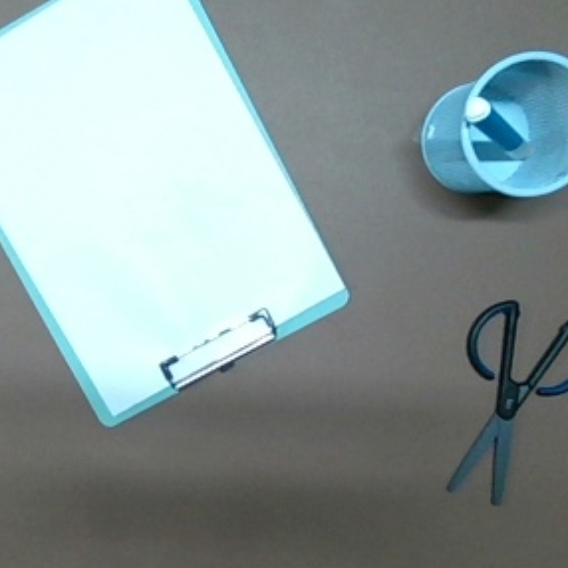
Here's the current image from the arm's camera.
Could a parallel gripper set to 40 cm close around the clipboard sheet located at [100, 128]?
Yes
